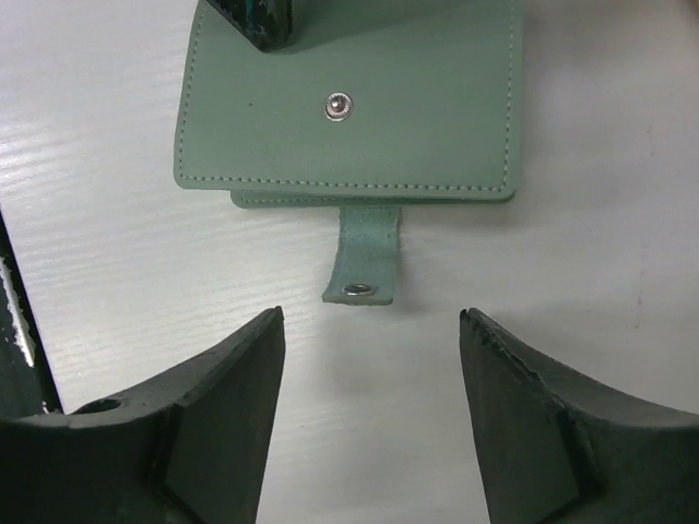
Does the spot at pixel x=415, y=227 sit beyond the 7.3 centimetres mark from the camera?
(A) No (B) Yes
(B)
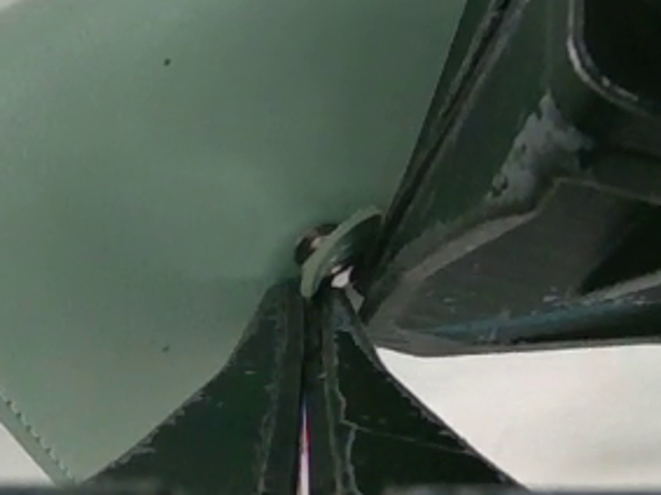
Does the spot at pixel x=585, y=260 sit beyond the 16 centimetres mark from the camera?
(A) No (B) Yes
(A)
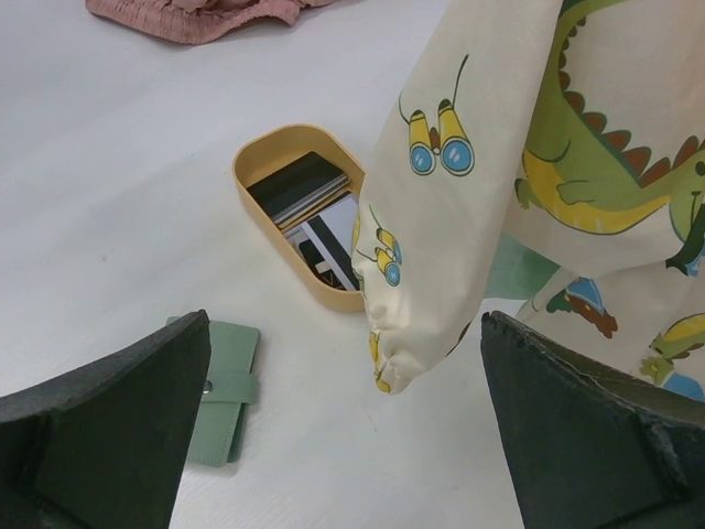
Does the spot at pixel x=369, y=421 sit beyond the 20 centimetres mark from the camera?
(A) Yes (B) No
(A)
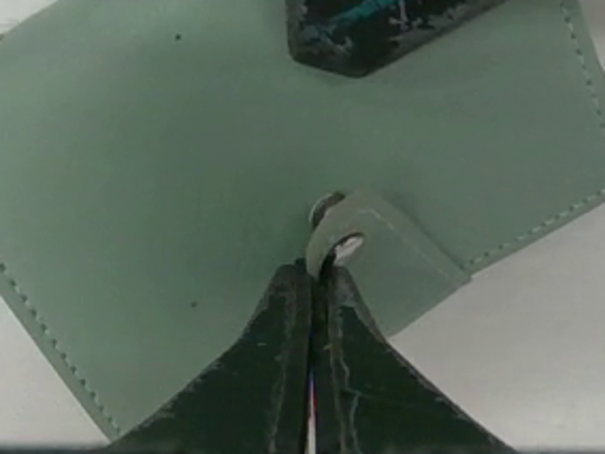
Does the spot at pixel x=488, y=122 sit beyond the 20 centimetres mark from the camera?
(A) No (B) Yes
(A)
